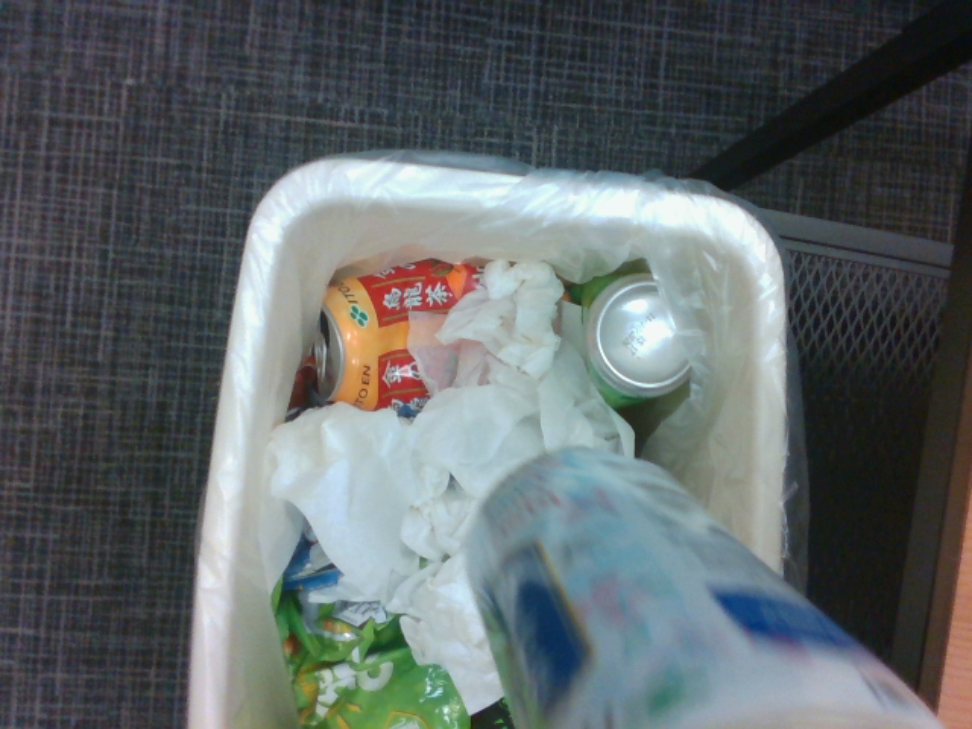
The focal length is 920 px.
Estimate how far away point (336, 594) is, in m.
0.45
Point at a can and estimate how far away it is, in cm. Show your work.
Position in the image: (640, 363)
Endpoints: (609, 284), (650, 397)
Apparent span = sqrt((650 - 609)^2 + (397 - 284)^2) = 120 px
Real span ≈ 5.7 cm
Distance = focal length * real span / apparent span = 920 * 5.7 / 120 = 43.7 cm
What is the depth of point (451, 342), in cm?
46.0
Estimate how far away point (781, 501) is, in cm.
36.8
